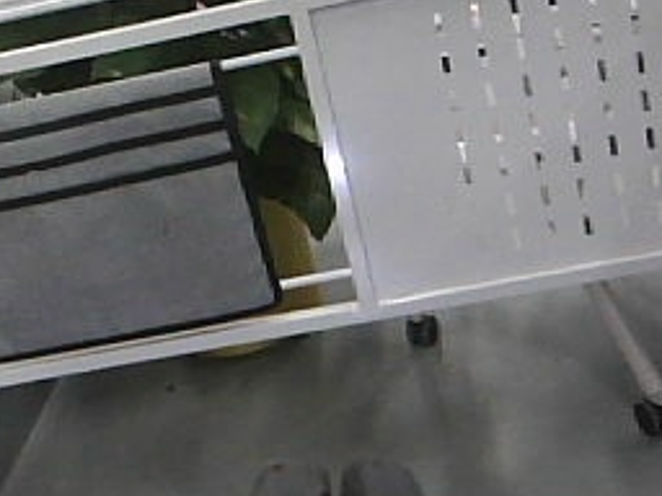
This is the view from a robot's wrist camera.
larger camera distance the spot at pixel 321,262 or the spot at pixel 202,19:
The spot at pixel 321,262
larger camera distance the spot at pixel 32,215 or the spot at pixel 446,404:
The spot at pixel 446,404
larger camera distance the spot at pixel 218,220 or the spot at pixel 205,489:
The spot at pixel 205,489
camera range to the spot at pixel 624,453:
1.78 m
